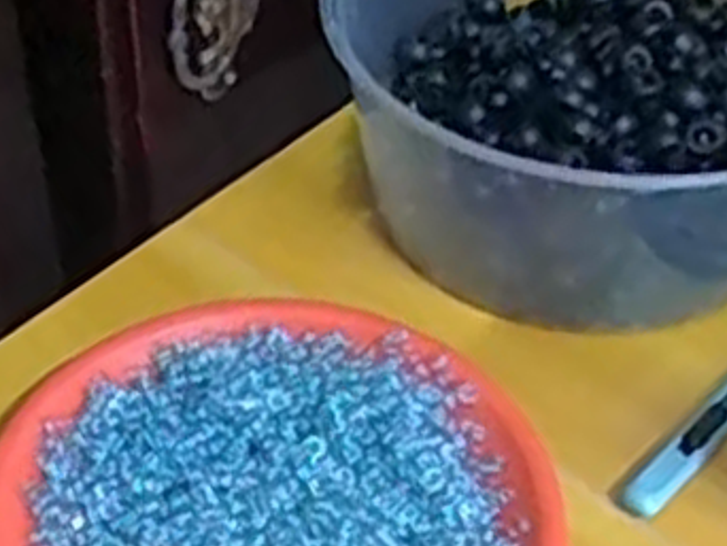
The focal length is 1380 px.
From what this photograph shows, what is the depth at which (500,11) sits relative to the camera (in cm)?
64.3

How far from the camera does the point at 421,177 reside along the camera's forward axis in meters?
0.589

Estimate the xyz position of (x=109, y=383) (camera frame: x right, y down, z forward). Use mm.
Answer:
(-94, 41, 503)

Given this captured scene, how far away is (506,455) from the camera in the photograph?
0.487 metres

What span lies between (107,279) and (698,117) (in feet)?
0.824

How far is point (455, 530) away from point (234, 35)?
26.5cm

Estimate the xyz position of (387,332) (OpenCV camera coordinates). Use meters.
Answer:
(0.009, 0.023, 0.524)

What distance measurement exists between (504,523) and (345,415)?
68 millimetres

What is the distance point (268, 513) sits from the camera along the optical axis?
469 millimetres

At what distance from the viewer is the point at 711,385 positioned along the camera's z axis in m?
0.553

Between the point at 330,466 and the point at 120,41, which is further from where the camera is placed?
the point at 120,41

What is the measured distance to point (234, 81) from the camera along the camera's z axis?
638 mm

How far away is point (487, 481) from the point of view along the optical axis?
48.0 cm

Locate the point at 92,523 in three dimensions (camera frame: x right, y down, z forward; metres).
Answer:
(-0.094, 0.087, 0.469)

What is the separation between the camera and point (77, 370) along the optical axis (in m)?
0.513

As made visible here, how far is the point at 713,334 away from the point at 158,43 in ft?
0.857

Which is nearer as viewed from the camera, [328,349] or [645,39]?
[328,349]

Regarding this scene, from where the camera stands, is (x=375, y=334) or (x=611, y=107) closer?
(x=375, y=334)

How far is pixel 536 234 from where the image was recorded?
546 mm

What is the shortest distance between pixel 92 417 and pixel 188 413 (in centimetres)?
3.5

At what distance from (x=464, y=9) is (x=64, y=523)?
1.024 ft
